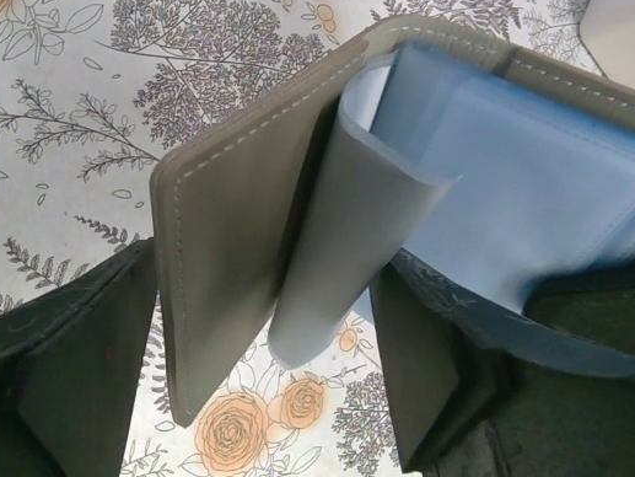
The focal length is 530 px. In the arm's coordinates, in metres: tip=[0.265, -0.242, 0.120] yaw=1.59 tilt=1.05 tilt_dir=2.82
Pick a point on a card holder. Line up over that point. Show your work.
Card holder: pixel (233, 182)
Spot straight below the gripper: (266, 254)
Offset right in the picture ≈ -0.033 m
Offset up in the picture ≈ 0.015 m
Picture right, in the arm's axes = (cos(yaw), sin(yaw)) = (cos(1.59), sin(1.59)) = (-0.019, 1.000)
Picture up, in the arm's axes = (-sin(yaw), cos(yaw)) = (-1.000, -0.019)
Move = offset right * picture right + offset up * picture up = -0.033 * (-0.019, 1.000) + 0.015 * (-1.000, -0.019) = (-0.014, -0.033) m
New position = tip + move = (0.265, -0.242) + (-0.014, -0.033) = (0.251, -0.275) m
Distance to move = sqrt((-0.014)^2 + (-0.033)^2) = 0.036 m
Lined up before the move (within 0.02 m)? 0.036 >= 0.02, so no
